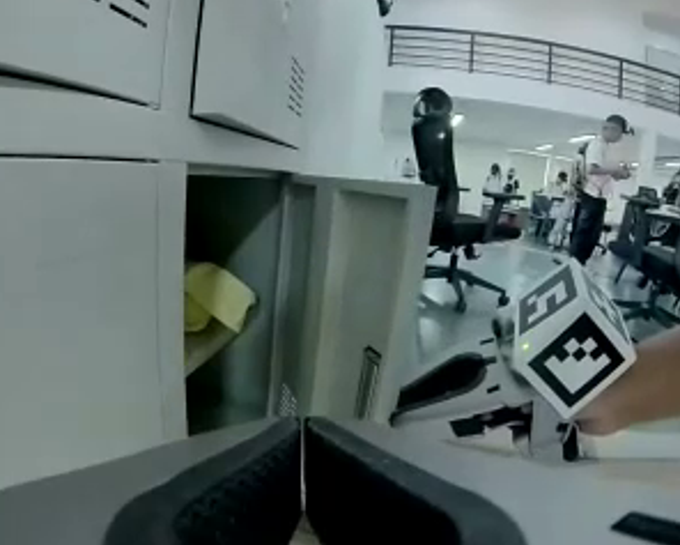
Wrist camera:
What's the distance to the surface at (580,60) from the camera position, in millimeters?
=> ~4986 mm
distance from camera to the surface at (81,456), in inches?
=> ~6.2 in
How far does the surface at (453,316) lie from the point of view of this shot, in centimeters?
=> ~200.8 cm
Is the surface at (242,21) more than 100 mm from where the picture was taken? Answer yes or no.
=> yes
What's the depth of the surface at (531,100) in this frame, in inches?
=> ~211.1 in
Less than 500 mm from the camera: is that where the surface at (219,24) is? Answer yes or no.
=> yes
